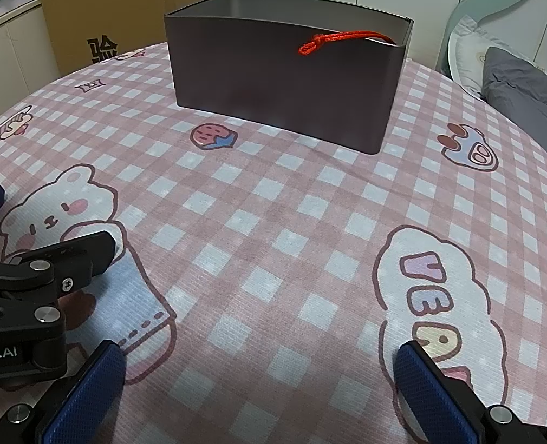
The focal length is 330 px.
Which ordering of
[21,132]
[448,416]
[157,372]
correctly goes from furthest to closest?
[21,132]
[157,372]
[448,416]

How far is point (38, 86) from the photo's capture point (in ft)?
2.528

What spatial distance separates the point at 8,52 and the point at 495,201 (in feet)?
3.498

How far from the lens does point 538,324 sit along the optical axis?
0.116 meters

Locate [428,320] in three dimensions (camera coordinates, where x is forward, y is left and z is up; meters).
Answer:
(0.118, -0.062, -0.038)

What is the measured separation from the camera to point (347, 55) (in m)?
0.150

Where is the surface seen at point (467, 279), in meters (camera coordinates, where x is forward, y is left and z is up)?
(0.131, -0.088, -0.024)

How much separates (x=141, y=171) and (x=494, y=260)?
0.616ft

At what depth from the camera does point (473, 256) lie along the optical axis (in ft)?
0.460

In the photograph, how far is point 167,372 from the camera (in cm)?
10.2

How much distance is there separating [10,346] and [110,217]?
93 mm

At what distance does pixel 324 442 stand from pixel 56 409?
0.260 feet

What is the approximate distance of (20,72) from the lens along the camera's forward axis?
26.81 inches

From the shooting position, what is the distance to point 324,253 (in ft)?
0.452

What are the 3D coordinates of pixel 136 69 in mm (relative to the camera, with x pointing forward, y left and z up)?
(264, 121, 142)

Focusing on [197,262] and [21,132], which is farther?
[21,132]

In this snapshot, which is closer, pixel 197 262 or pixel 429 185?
pixel 197 262

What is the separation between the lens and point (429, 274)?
0.132m

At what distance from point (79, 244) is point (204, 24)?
0.449ft

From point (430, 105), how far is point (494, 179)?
8.6 centimetres

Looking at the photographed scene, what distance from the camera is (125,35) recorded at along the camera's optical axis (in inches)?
27.44

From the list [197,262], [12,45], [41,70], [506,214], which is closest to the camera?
[197,262]

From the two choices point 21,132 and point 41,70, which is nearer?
point 21,132
